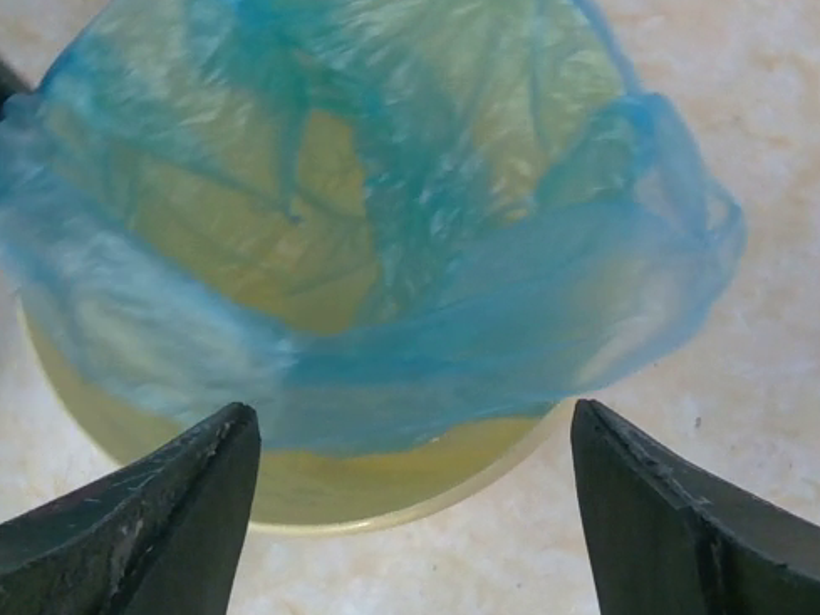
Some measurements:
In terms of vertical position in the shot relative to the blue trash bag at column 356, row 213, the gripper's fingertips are further down.
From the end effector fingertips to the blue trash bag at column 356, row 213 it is 20.7 centimeters.
